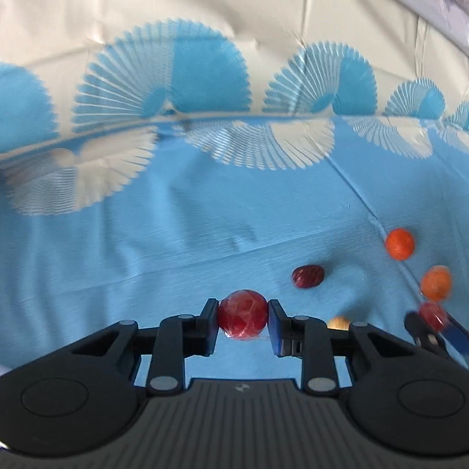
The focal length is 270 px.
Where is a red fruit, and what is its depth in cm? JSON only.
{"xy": [242, 313], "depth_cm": 13.2}
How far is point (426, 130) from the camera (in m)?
0.510
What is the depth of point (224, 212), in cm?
29.4
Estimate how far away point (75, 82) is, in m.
0.271
